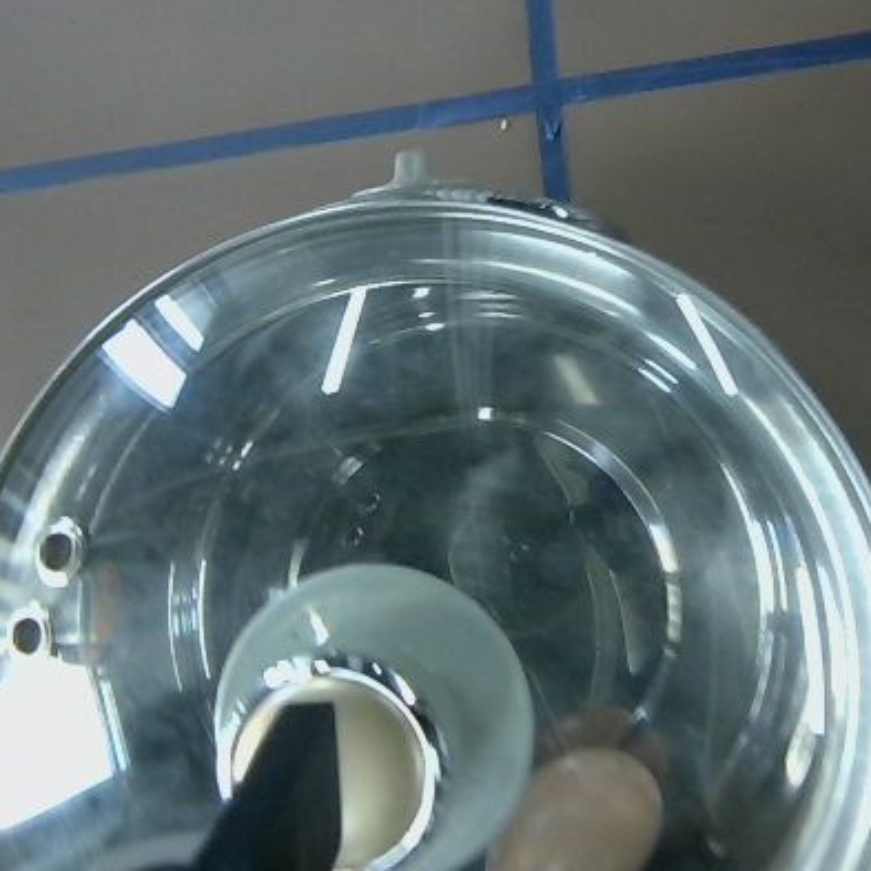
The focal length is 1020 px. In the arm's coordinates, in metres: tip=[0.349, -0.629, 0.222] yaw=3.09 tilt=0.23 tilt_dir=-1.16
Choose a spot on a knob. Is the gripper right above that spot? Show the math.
Knob: pixel (373, 750)
Spot straight below the gripper: (663, 584)
Error right in the picture ~ -0.054 m
Error up in the picture ~ -0.016 m
Picture right, in the arm's axes = (cos(yaw), sin(yaw)) = (cos(3.09), sin(3.09)) = (-0.999, 0.052)
Picture up, in the arm's axes = (-sin(yaw), cos(yaw)) = (-0.052, -0.999)
Move = error right * picture right + error up * picture up = -0.054 * (-0.999, 0.052) + (-0.016) * (-0.052, -0.999) = (0.055, 0.013) m
Goal = tip + move = (0.349, -0.629) + (0.055, 0.013) = (0.404, -0.616) m
Distance to move = sqrt(0.055**2 + 0.013**2) = 0.057 m
Lined up (within 0.02 m)? 0.057 >= 0.02, so no
